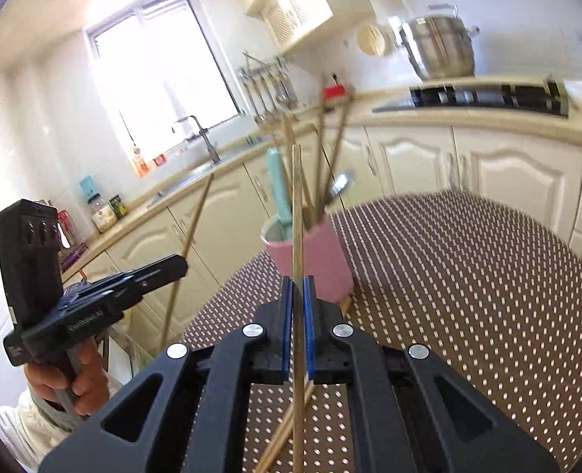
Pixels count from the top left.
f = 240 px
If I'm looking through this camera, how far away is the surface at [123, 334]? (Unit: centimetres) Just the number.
110
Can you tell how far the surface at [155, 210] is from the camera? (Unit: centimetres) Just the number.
105
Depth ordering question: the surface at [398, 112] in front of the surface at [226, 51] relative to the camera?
Yes
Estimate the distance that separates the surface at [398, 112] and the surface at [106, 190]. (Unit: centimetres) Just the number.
178
